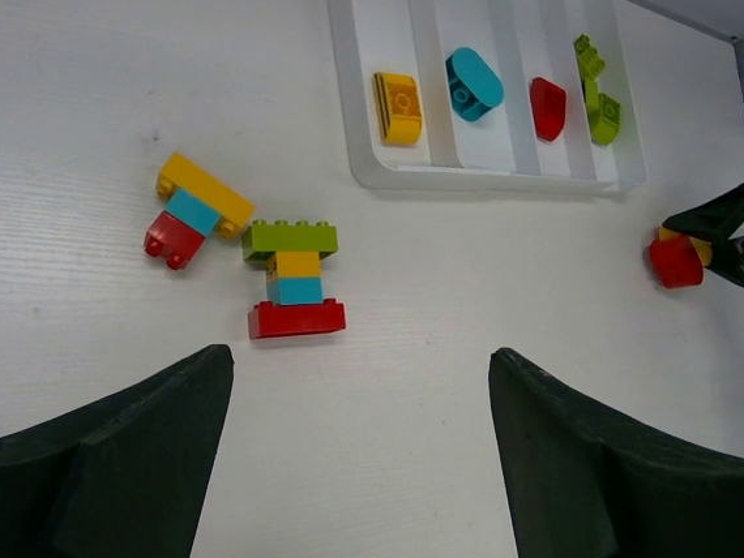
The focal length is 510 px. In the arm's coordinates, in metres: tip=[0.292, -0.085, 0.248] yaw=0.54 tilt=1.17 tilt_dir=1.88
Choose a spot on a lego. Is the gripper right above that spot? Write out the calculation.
Lego: at (397, 107)
Spot straight below the gripper: (209, 390)
Error right in the picture ≈ 0.129 m
Error up in the picture ≈ 0.238 m
Picture right, in the arm's axes = (cos(yaw), sin(yaw)) = (cos(0.54), sin(0.54)) = (0.858, 0.514)
Picture up, in the arm's axes = (-sin(yaw), cos(yaw)) = (-0.514, 0.858)
Move = error right × picture right + error up × picture up = 0.129 × (0.858, 0.514) + 0.238 × (-0.514, 0.858) = (-0.012, 0.271) m
Target = tip + move = (0.292, -0.085) + (-0.012, 0.271) = (0.280, 0.186) m
Length of the move = √((-0.012)² + 0.271²) = 0.271 m
Lined up (within 0.02 m)? 0.271 ≥ 0.02, so no
